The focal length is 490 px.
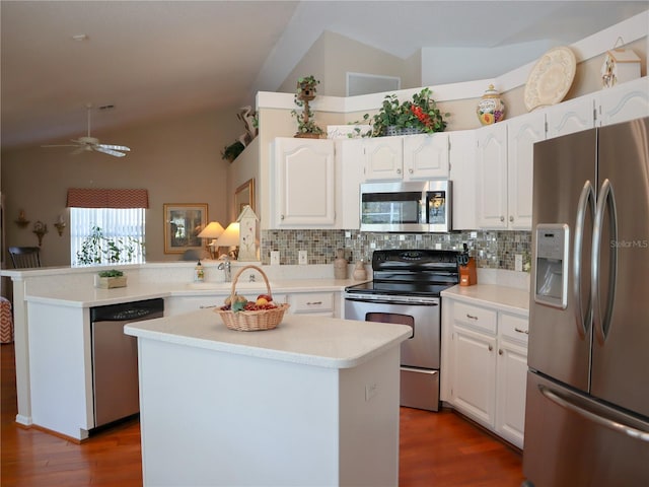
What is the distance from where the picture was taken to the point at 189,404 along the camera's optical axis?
2027 millimetres

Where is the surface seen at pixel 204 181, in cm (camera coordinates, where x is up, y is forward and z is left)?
(109, 861, 210)

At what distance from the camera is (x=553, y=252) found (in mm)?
2236

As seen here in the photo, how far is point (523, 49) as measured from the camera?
4.45 meters

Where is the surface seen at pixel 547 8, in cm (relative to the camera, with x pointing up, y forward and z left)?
(182, 383, -173)

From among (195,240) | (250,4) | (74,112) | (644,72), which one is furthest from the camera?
(195,240)

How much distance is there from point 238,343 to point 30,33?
118 inches

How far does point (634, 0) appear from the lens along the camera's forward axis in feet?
11.3

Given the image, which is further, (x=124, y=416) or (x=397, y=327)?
(x=124, y=416)

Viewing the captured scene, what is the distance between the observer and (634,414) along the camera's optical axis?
188 centimetres

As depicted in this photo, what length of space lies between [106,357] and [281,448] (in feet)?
6.00

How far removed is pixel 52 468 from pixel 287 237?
2397mm

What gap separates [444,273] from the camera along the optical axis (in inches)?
153

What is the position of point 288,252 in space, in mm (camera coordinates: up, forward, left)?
(-76, 4359, 319)

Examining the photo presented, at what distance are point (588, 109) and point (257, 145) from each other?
135 inches

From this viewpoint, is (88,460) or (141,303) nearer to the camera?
(88,460)

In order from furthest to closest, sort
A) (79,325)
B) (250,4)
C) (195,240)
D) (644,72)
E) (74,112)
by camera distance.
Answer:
1. (195,240)
2. (74,112)
3. (250,4)
4. (79,325)
5. (644,72)

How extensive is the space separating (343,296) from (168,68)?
3198mm

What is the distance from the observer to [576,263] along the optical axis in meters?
2.08

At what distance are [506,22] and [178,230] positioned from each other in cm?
620

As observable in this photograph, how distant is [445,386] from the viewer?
346cm

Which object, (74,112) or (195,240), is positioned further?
(195,240)

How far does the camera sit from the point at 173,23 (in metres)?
3.94
